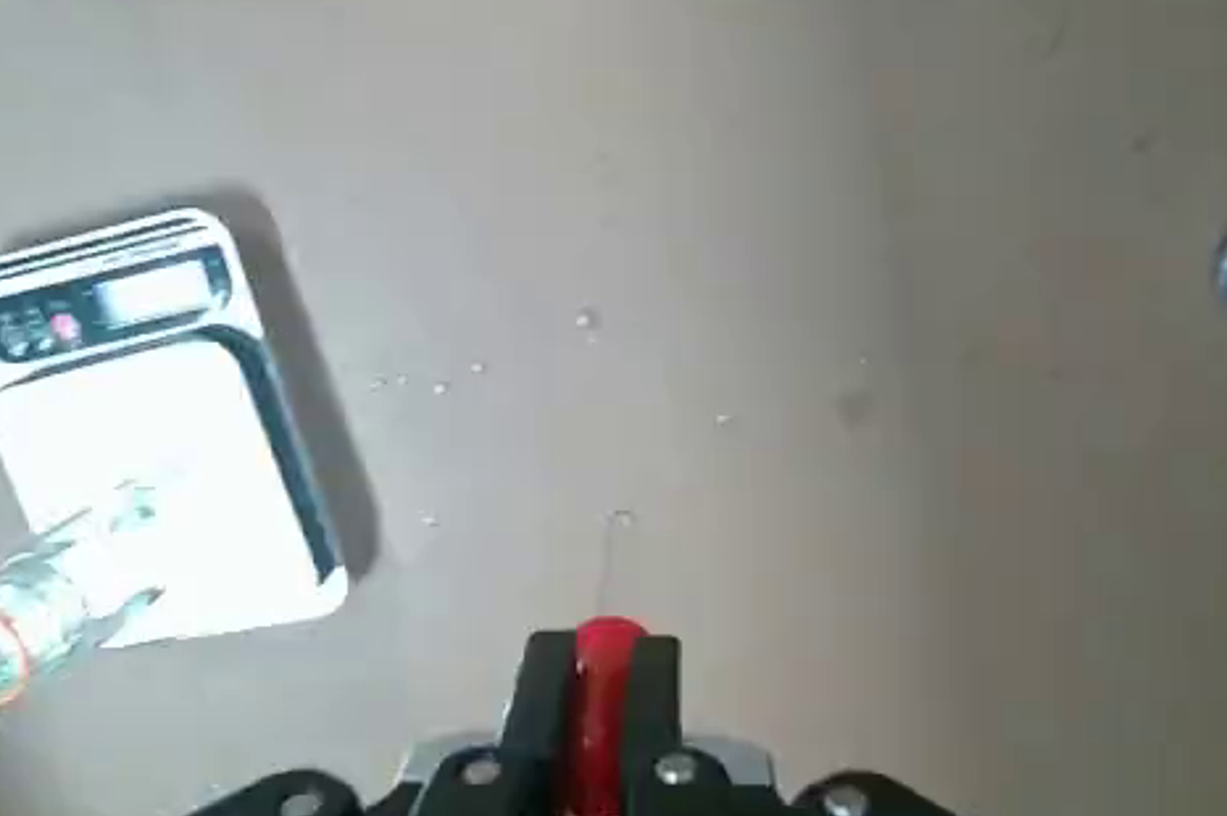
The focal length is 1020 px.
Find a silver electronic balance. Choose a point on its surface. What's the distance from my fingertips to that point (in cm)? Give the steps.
Where the fingertips would meet: pixel (608, 682), depth ≈ 15.6 cm
Silver electronic balance: pixel (119, 346), depth ≈ 47.2 cm
Forward = object depth - fingertip depth = 47.2 - 15.6 = 31.6 cm
Right of the fingertips ≈ -24.5 cm
Down from the fingertips ≈ -4.5 cm
Distance = √(forward² + right² + down²) = √(31.6² + (-24.5)² + (-4.5)²) = 40.2 cm
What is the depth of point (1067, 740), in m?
0.488
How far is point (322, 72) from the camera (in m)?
0.448
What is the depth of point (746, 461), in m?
0.471
